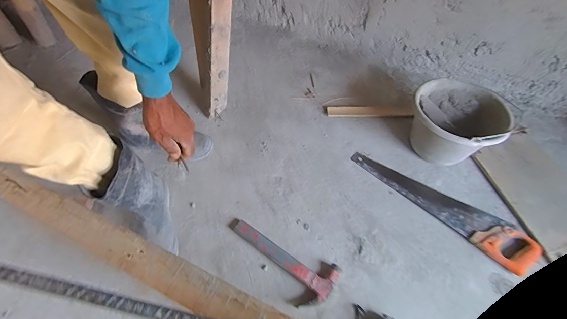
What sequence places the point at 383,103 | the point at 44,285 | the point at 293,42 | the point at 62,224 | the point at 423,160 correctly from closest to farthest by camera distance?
the point at 44,285, the point at 62,224, the point at 423,160, the point at 383,103, the point at 293,42

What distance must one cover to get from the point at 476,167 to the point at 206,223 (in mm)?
783

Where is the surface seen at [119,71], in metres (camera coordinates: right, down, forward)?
(-0.301, -0.161, 0.532)

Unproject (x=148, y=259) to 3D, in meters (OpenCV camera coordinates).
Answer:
(-0.259, 0.191, 0.555)

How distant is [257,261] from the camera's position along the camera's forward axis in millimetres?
703

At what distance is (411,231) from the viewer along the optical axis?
0.740 meters

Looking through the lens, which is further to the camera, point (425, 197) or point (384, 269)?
point (425, 197)

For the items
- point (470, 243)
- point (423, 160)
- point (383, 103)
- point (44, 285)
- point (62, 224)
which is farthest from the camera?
point (383, 103)

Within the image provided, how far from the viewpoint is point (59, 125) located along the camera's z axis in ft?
1.546

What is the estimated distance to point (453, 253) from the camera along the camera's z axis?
710 millimetres

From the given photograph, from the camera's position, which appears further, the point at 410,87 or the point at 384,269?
the point at 410,87

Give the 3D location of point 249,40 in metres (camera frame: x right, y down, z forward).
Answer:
(-0.134, -0.473, 1.151)

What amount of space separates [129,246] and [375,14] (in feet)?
3.166

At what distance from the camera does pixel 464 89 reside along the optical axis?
82.1 centimetres

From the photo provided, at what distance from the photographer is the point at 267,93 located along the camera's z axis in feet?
3.311

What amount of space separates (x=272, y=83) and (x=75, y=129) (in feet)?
2.172

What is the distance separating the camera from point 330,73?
1055mm

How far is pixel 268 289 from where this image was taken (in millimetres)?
669

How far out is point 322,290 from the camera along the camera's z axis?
647 millimetres

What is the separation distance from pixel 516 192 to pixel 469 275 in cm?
29.7

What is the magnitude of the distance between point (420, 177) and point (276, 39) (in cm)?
74.6

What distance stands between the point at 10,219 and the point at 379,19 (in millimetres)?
1253

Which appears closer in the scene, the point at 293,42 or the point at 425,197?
the point at 425,197
